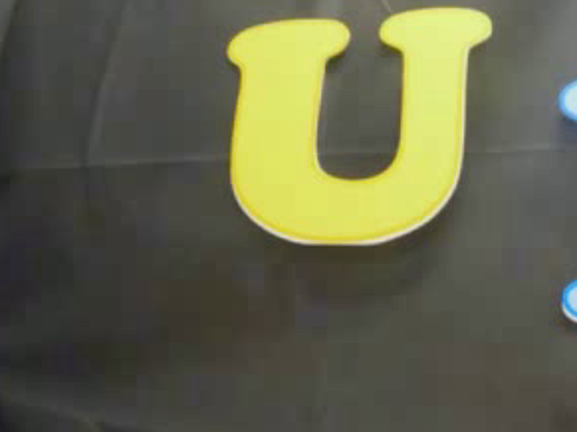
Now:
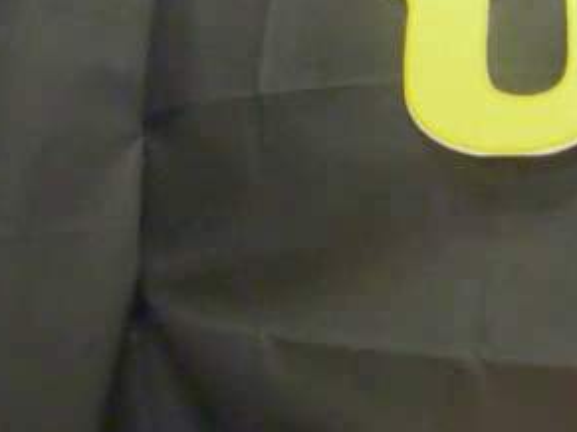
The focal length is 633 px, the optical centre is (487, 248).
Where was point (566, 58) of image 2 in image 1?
[399, 139]
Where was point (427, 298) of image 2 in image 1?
[248, 390]
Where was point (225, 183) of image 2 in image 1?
[53, 257]
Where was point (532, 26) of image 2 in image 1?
[367, 104]
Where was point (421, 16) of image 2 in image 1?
[253, 90]
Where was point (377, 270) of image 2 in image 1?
[198, 359]
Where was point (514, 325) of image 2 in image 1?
[338, 422]
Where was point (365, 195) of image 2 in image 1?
[187, 278]
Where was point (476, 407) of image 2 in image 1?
out of view
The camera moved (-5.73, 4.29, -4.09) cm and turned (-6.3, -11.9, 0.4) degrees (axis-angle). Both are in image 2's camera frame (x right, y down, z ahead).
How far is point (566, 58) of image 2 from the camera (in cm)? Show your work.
Same point in image 1: (399, 139)
Lens distortion: too large to triangulate
Depth by eye ≈ 80.4 cm
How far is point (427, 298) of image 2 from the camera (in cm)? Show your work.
Same point in image 1: (248, 390)
Lens distortion: too large to triangulate
Depth by eye ≈ 83.7 cm
